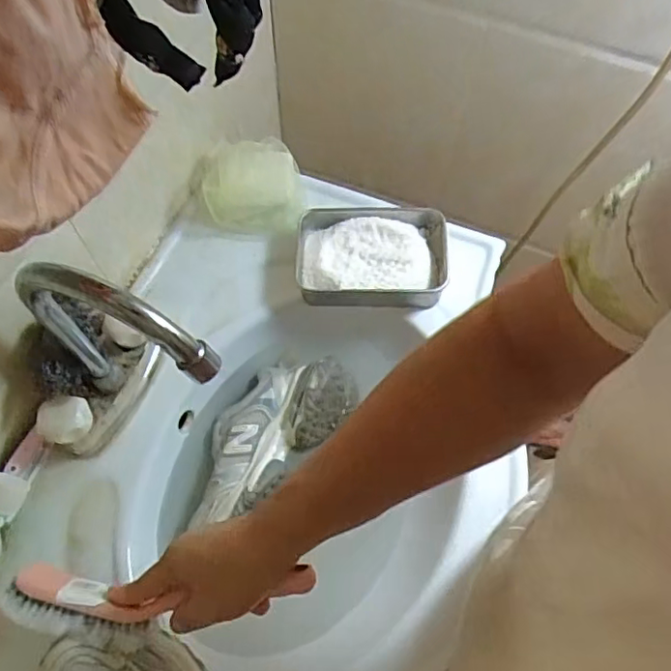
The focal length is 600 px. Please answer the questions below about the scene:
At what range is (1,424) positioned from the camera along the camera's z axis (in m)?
0.503

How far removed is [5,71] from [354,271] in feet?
1.241

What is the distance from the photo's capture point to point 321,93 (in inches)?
29.95

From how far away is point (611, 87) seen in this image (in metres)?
0.595

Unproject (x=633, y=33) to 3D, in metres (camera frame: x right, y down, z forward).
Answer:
(0.267, -0.271, 0.538)

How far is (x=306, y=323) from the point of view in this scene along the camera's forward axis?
60.1cm

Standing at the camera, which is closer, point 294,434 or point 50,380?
point 50,380

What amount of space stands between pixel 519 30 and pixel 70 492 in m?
0.589

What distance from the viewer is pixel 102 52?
0.890ft

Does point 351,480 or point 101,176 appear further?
point 351,480

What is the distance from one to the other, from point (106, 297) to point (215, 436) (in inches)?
11.05

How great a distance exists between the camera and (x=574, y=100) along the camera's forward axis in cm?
61.5

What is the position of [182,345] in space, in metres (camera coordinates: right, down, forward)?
(-0.093, 0.006, 0.360)

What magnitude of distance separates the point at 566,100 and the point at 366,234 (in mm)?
252

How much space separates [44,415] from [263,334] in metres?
0.211

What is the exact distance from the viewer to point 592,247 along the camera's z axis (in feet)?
0.837

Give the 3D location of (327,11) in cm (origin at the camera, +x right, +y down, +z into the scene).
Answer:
(-0.9, -34.2, 63.0)

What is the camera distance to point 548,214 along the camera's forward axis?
0.688 meters

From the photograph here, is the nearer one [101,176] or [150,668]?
[101,176]

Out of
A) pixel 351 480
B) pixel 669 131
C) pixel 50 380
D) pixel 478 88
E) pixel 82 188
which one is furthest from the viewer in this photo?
pixel 478 88

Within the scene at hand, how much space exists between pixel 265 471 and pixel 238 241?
0.814 ft

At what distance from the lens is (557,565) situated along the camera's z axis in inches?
8.51

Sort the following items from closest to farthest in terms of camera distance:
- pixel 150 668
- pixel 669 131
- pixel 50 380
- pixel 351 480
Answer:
pixel 351 480, pixel 150 668, pixel 50 380, pixel 669 131
